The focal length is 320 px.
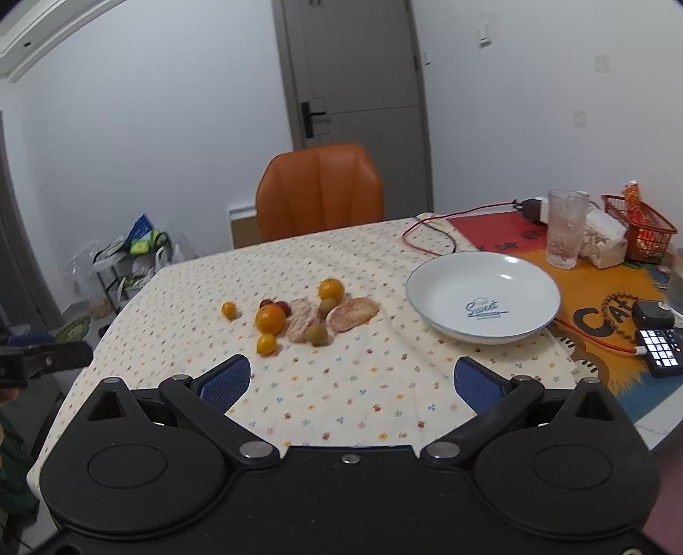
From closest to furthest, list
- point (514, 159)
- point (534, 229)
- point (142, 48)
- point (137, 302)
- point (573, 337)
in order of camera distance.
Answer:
1. point (573, 337)
2. point (137, 302)
3. point (534, 229)
4. point (514, 159)
5. point (142, 48)

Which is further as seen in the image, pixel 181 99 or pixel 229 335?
pixel 181 99

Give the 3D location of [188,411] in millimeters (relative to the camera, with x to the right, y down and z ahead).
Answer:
(-40, 32, 67)

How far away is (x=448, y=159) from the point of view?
1741 millimetres

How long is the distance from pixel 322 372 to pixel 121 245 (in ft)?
7.171

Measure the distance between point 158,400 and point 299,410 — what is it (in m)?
0.251

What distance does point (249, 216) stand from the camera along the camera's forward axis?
77.17 inches

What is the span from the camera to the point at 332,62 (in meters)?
1.666

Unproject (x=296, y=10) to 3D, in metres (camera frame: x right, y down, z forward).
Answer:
(-0.346, -1.716, 1.448)

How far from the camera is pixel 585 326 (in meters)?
0.344

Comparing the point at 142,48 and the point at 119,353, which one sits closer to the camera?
the point at 119,353

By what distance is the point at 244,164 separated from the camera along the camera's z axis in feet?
6.279

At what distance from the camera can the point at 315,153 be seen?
1.197m

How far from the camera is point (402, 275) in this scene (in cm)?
51.9

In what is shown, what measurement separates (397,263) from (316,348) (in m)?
0.240

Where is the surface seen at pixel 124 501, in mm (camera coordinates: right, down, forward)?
(-38, 37, 33)

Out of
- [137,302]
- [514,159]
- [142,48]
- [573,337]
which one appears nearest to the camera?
[573,337]

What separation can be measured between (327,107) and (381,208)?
111.5 cm

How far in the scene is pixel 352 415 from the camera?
11.66 inches

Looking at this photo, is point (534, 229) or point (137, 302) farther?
point (534, 229)

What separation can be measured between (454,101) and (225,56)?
1442mm

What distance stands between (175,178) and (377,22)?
1.711 metres

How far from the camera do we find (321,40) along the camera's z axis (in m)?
1.581
